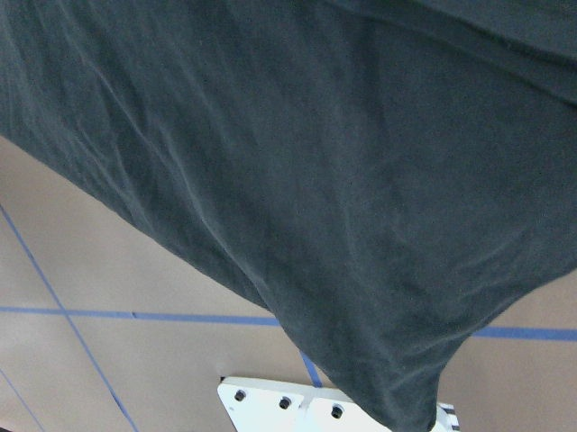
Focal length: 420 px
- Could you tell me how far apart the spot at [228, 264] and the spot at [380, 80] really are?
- 21.2 centimeters
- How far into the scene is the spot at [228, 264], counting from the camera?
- 38.2 centimeters
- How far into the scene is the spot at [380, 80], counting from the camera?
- 25.3 centimeters
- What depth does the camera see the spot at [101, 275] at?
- 51.2 centimeters
